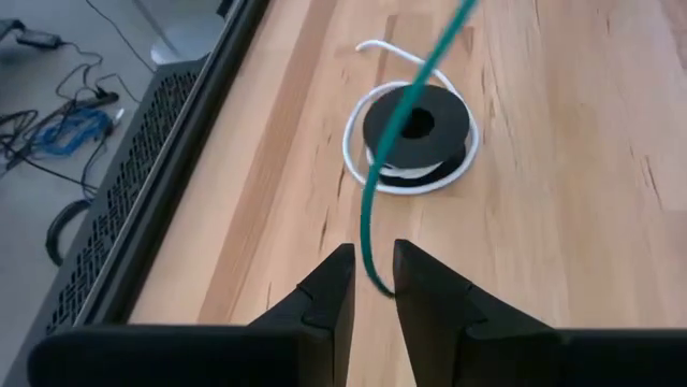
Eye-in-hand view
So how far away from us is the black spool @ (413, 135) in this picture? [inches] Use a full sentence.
The depth at the black spool @ (413, 135) is 9.1 inches.
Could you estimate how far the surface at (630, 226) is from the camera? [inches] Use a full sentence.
The camera is separated from the surface at (630, 226) by 7.9 inches.
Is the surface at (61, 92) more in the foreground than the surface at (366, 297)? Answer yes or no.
no
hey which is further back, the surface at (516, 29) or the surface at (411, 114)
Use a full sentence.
Given the surface at (516, 29) and the surface at (411, 114), the farther one from the lens is the surface at (516, 29).
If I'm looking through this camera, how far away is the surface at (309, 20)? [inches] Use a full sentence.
Looking through the camera, the surface at (309, 20) is about 13.9 inches away.
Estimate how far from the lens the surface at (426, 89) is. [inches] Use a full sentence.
From the lens, the surface at (426, 89) is about 9.2 inches away.
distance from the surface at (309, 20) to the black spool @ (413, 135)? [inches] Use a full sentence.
Going straight from the surface at (309, 20) to the black spool @ (413, 135) covers 8.0 inches.
